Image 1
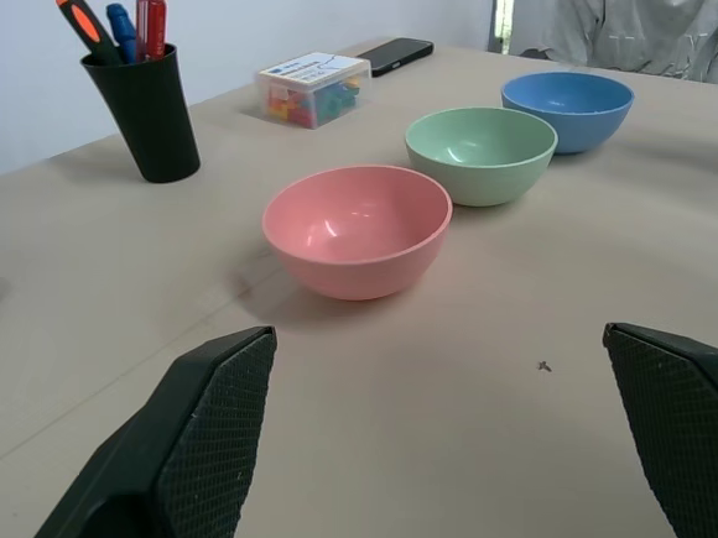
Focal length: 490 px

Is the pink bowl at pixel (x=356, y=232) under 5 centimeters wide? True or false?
false

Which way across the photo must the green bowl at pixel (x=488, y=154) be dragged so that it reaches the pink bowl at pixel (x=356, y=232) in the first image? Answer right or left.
left

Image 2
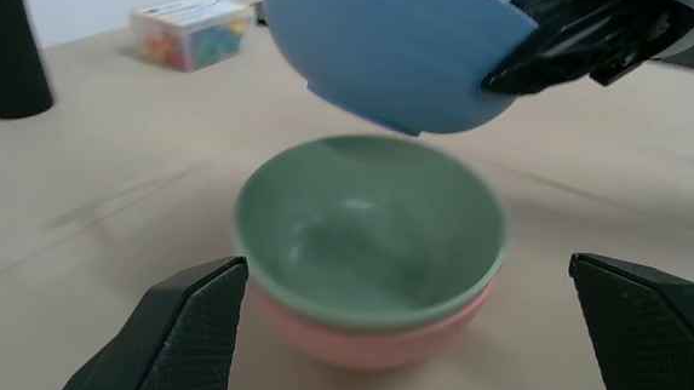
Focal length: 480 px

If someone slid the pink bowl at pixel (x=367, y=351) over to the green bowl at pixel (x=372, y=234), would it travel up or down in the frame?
up

